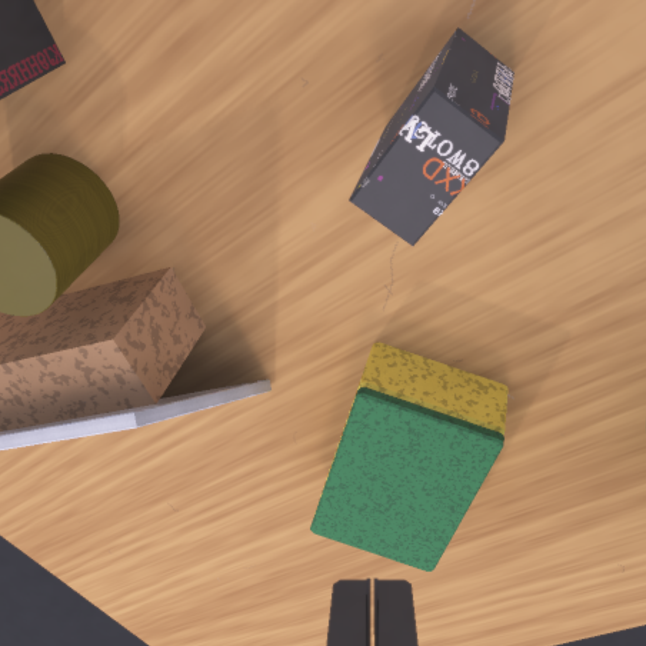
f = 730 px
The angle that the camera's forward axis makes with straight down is 38°.
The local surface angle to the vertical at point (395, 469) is 90°.
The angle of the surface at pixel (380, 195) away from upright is 90°.
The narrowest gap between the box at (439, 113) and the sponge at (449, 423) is 85 millimetres.
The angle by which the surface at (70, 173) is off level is 90°.
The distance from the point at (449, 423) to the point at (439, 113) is 135 millimetres.
